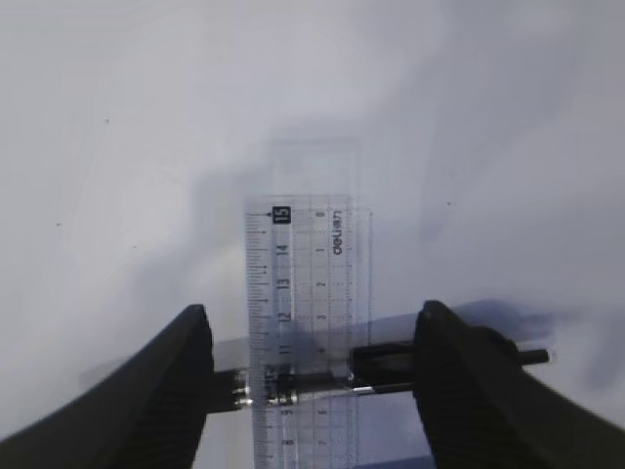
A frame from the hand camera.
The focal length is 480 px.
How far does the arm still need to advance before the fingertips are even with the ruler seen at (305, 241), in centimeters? About 2.7cm
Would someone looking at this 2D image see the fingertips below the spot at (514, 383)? No
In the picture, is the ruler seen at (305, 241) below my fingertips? No
